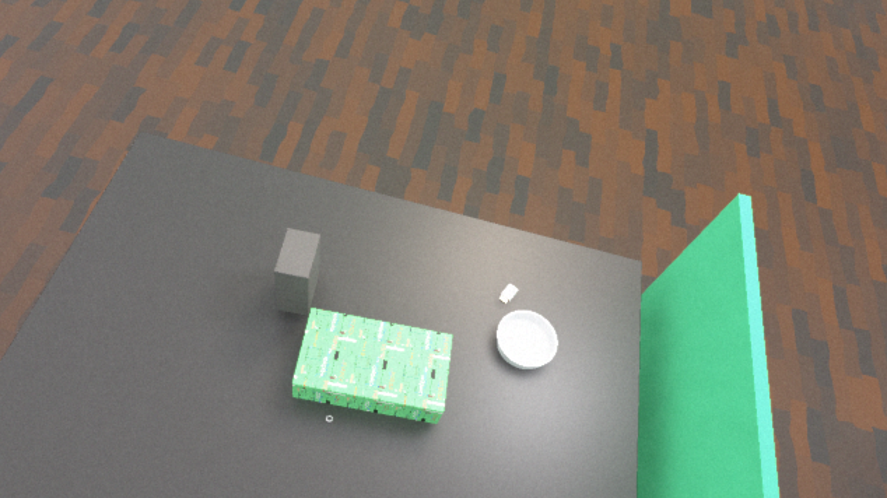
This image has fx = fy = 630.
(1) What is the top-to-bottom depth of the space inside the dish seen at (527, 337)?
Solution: 2.1 cm.
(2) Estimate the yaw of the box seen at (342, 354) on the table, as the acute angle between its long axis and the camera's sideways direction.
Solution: 6 degrees.
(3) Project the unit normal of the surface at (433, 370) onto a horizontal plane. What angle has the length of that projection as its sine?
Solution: 0 degrees.
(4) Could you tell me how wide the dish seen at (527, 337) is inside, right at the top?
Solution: 9.8 cm.
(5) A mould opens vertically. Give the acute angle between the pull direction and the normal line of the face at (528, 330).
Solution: 1 degree.
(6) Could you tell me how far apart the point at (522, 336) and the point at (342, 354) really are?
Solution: 33.0 cm.
